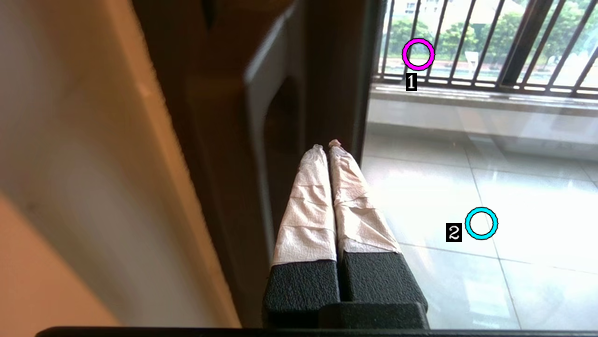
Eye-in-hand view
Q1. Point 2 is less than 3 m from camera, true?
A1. Yes.

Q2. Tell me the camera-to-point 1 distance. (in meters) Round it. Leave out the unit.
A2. 1.8

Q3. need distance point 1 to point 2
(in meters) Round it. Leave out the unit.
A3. 1.0

